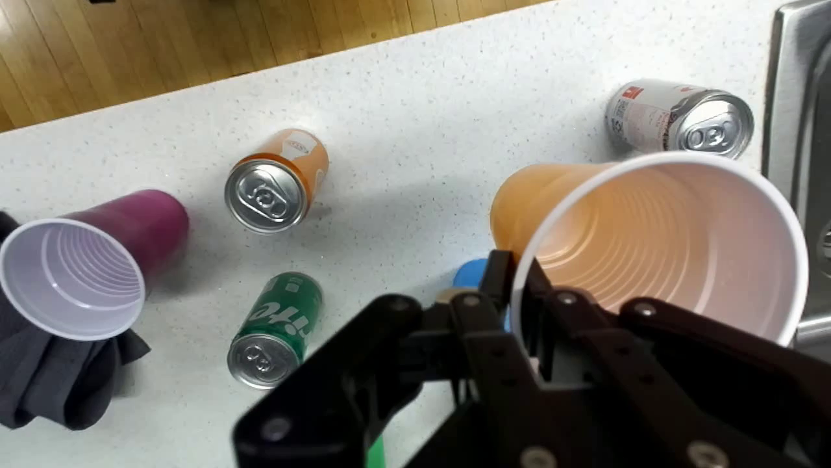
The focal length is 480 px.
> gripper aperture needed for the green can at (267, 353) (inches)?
2.1 in
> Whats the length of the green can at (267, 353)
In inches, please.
4.4 in
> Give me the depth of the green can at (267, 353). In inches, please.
14.4 in
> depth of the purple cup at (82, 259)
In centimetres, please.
36.3 cm
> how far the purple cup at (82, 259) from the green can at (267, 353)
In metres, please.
0.158 m
